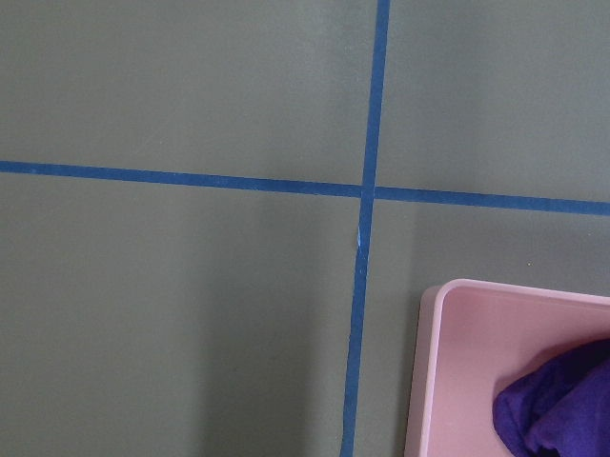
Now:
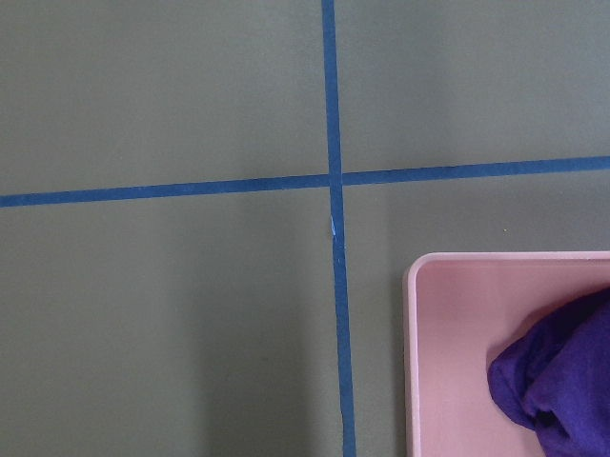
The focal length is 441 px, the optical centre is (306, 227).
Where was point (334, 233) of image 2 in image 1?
[359, 244]
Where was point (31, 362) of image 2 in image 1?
[45, 329]
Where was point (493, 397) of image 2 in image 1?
[495, 427]
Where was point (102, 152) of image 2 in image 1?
[142, 134]
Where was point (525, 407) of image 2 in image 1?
[527, 441]
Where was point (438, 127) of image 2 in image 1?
[476, 154]
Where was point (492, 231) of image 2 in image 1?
[516, 264]
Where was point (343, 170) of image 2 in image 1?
[376, 184]
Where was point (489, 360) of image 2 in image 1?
[497, 390]
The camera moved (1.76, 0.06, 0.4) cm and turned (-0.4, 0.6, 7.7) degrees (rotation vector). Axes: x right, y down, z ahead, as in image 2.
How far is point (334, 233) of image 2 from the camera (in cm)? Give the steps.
In image 1: (359, 244)
Lens distortion: small
Without the rotation = (359, 244) rotated by (0.4, -0.6, -7.7) degrees = (356, 234)
Shift in x = 356 - 334 = 22 px
Pixels from centre = 356 - 306 = 50 px
Depth = (focal length * move right - pixels from centre * move ahead) / shift = (441 * 1.76 - 50 * 0.4) / 22 = (776.16 - 20) / 22 = 756.16 / 22 = 34.4 cm
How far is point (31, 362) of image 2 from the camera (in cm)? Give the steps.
In image 1: (45, 329)
Lens distortion: small
Without the rotation = (45, 329) rotated by (0.4, -0.6, -7.7) degrees = (55, 361)
Shift in x = 55 - 31 = 24 px
Pixels from centre = 55 - 306 = -251 px
Depth = (focal length * move right - pixels from centre * move ahead) / shift = (441 * 1.76 - (-251) * 0.4) / 24 = (776.16 - (-100.4)) / 24 = 876.56 / 24 = 36.5 cm
